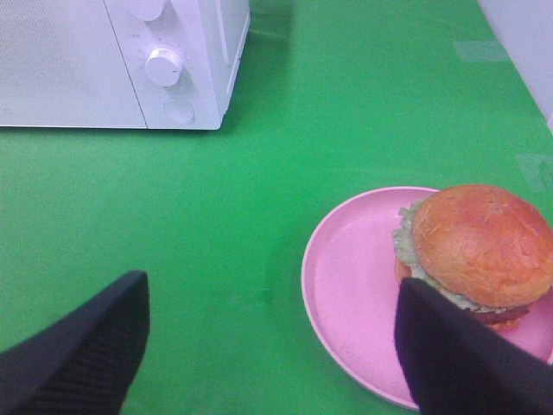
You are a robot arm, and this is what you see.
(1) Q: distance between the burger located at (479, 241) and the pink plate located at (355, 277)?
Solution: 12.7 cm
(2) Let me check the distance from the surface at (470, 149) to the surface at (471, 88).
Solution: 11.8 cm
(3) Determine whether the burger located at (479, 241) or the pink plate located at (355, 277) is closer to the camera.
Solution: The burger
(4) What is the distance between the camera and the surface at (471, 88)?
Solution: 57.2 cm
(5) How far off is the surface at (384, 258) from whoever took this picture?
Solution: 40.3 cm
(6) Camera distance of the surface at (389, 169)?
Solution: 48.3 cm
